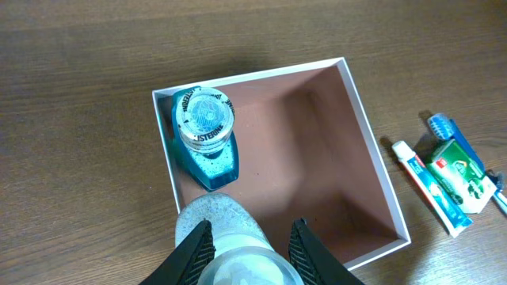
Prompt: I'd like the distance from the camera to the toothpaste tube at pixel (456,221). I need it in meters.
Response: 0.342 meters

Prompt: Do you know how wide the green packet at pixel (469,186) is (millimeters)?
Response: 56 millimeters

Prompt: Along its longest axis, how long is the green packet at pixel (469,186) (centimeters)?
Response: 9.2 centimeters

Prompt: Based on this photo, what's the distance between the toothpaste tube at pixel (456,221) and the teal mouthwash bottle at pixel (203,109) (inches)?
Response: 15.1 inches

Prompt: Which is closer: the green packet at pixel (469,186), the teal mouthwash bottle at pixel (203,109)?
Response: the teal mouthwash bottle

